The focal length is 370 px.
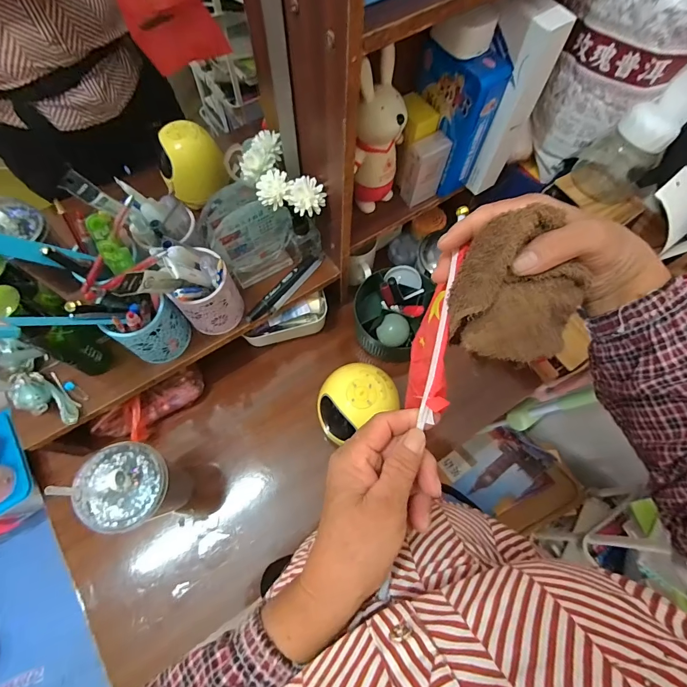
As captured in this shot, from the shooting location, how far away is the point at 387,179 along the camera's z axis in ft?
1.75

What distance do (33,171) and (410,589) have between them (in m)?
1.02

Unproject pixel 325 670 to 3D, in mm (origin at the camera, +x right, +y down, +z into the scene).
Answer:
(-9, 165, 188)

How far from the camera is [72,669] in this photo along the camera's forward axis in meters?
0.57

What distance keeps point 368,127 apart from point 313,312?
0.28 metres

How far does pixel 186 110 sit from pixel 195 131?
3.173 feet

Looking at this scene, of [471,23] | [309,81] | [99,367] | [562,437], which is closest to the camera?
[309,81]

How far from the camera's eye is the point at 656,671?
5.88 inches

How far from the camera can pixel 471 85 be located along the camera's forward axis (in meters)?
0.43

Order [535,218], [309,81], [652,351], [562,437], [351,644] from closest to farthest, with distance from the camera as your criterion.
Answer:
[351,644] → [535,218] → [652,351] → [309,81] → [562,437]

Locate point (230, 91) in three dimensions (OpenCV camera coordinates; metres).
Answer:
(-0.340, -0.756, 1.118)

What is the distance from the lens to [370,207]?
0.58 metres

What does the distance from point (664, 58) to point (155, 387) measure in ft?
2.57

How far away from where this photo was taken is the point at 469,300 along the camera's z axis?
23.3 cm

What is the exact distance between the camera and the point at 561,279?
250 millimetres

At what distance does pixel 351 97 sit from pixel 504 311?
242 millimetres

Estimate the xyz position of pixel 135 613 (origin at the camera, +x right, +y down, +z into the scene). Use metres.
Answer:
(-0.292, 0.378, 0.522)

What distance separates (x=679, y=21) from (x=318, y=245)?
480mm

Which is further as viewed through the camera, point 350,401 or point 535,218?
point 350,401

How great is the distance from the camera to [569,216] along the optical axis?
0.815 ft

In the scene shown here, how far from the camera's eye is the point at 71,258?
1.498 ft

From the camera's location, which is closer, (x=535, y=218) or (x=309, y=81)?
(x=535, y=218)
